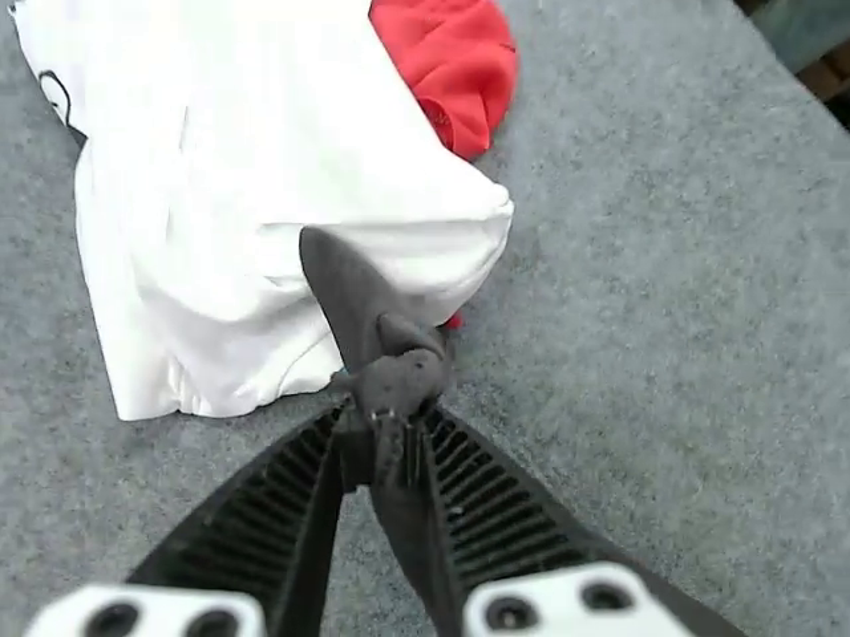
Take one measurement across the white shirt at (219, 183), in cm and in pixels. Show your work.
True span ≈ 16.6 cm
Edges: (76, 222), (431, 127)
Apparent span = √((431 - 76)² + (222 - 127)²) = 367 px
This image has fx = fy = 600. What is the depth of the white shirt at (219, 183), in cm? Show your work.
Depth = focal length × true span / apparent span = 600 × 16.6 / 367 = 27.1 cm
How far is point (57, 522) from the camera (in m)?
0.28
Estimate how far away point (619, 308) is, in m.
0.34
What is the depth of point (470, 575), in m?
0.09
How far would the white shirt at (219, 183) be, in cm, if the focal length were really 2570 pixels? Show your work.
Depth = focal length × true span / apparent span = 2570 × 16.6 / 367 = 116.2 cm
